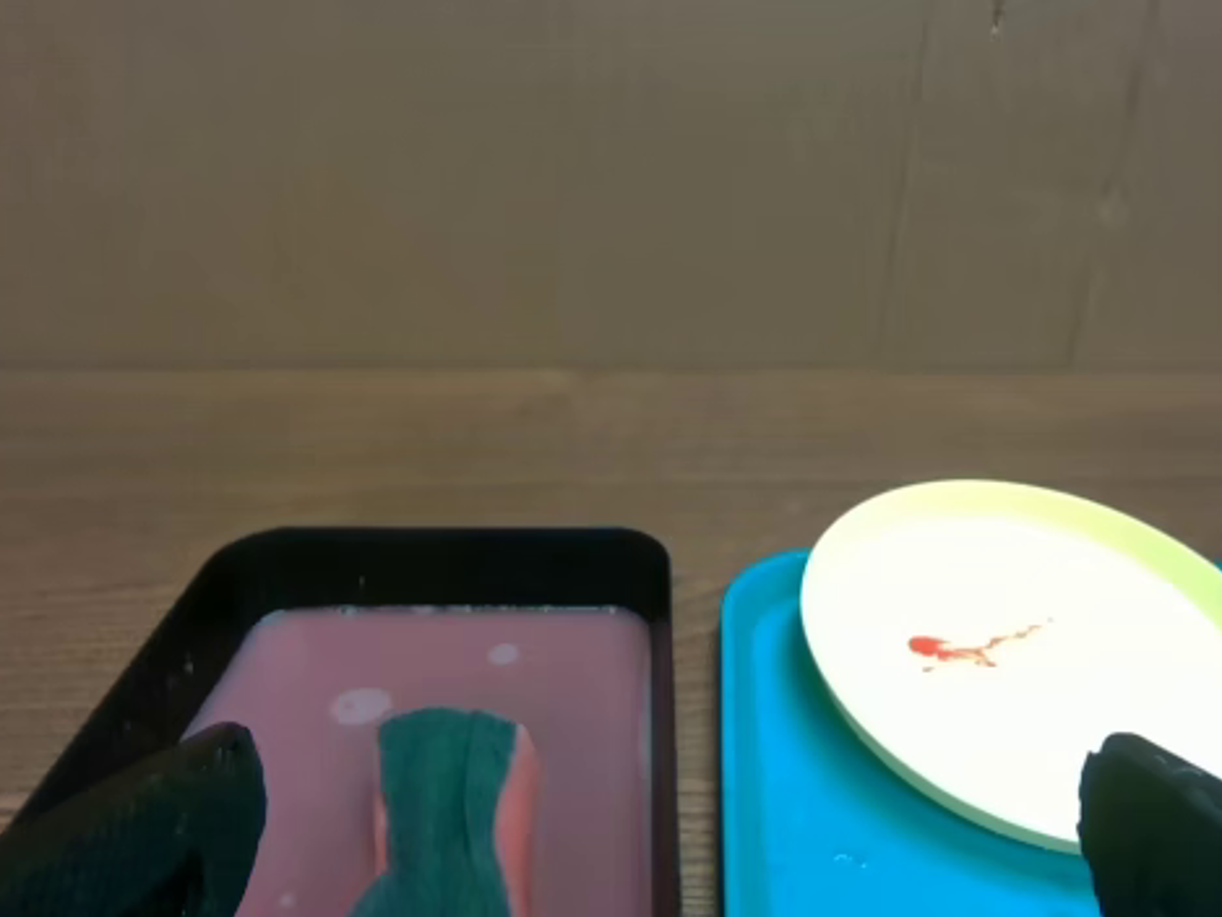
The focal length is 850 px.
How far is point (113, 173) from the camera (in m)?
0.551
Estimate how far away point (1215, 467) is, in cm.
50.1
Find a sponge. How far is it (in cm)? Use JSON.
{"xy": [449, 889], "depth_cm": 22.9}
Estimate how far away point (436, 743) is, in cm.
27.1
